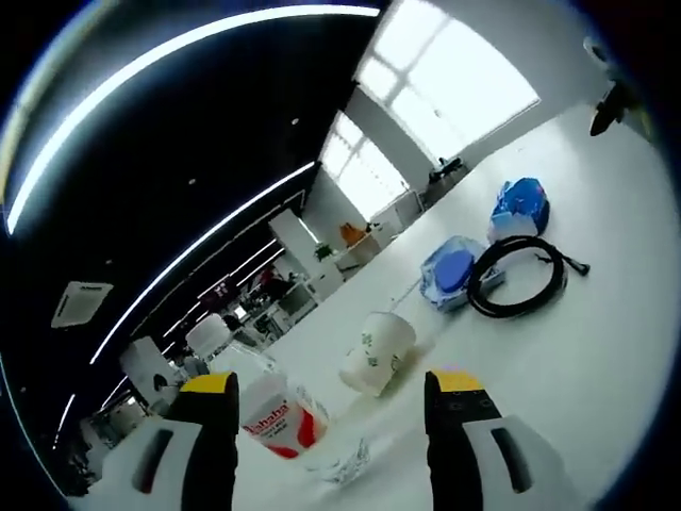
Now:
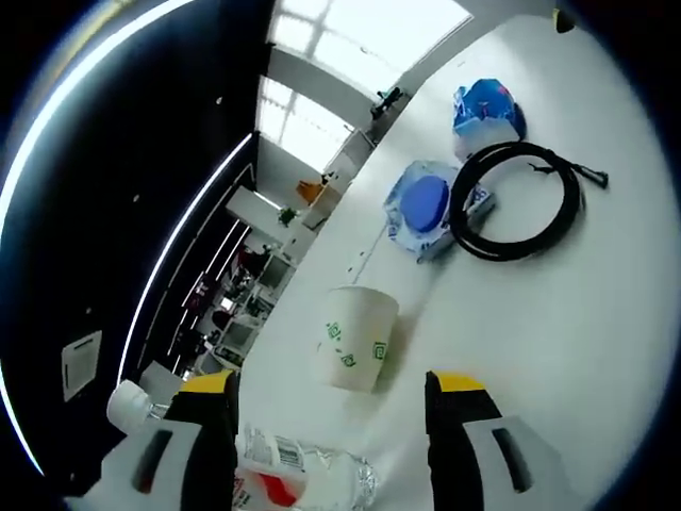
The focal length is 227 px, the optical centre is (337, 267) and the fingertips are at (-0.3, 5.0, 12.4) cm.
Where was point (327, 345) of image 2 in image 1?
[358, 349]
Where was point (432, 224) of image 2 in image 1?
[455, 286]
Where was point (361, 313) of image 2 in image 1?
[392, 332]
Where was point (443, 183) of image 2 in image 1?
[471, 258]
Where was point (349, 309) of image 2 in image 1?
[383, 327]
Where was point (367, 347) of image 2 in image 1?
[389, 357]
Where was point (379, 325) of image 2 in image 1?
[400, 345]
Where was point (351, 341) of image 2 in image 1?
[379, 349]
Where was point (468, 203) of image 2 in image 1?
[484, 276]
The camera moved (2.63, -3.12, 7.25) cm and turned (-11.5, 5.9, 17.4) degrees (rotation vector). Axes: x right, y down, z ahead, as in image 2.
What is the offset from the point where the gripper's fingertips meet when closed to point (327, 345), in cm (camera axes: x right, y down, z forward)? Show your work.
In image 1: (358, 349)
Lens distortion: small
Corrected for the turn = (358, 349) rotated by (11.5, -5.9, -17.4) degrees = (350, 295)
Shift in y = 295 − 345 = -50 px
Pixels from centre = 295 − 267 = 28 px
Depth = (focal length × move down − pixels from centre × move ahead) ÷ shift = (227 × (-3.12) − 28 × 7.25) ÷ (-50) = (-708.24 − 203) ÷ (-50) = -911.24 ÷ (-50) = 18.2 cm
Right of the camera ≈ -0.9 cm
Down from the camera ≈ 6.6 cm
From the fingertips = (right, down, depth) − fingertips = (-0.9, 6.6, 18.2) − (-0.3, 5.0, 12.4) = (-0.6, 1.6, 5.8) cm
Between the fingers? no
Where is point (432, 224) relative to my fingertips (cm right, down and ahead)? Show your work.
In image 1: (455, 286)
Lens distortion: too large to triangulate
Estimated depth ≈ 23.5 cm
Right of the camera ≈ 10.7 cm
Down from the camera ≈ -4.8 cm
From the fingertips = (right, down, depth) − fingertips = (10.7, -4.8, 23.5) − (-0.3, 5.0, 12.4) = (11.0, -9.8, 11.1) cm
Between the fingers? no
